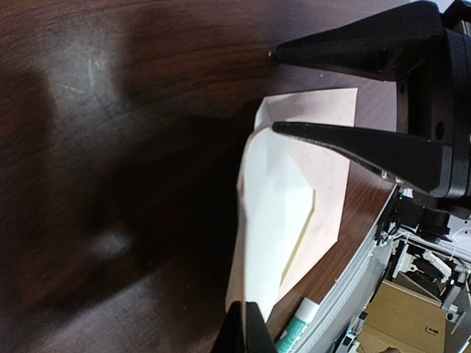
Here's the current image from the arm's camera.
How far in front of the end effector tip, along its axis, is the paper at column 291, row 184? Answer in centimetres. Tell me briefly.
Looks like 8 centimeters.
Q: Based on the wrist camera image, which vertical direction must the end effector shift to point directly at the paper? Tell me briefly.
Should be up.
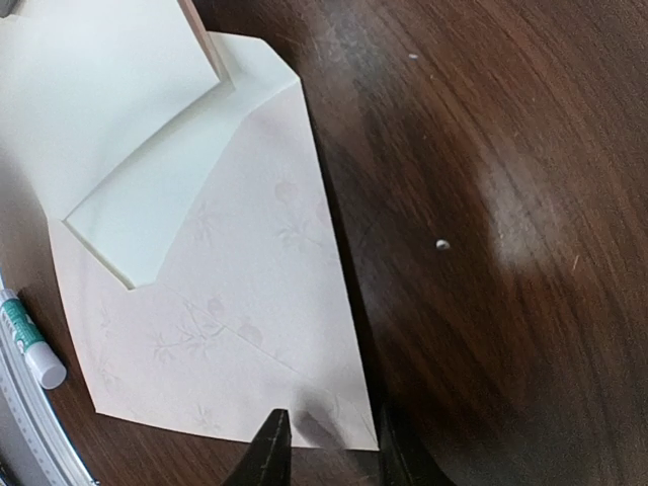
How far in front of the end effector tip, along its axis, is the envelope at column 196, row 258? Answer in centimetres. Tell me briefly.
Looks like 4 centimeters.
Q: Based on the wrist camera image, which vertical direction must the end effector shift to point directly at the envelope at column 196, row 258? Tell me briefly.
Should be up.
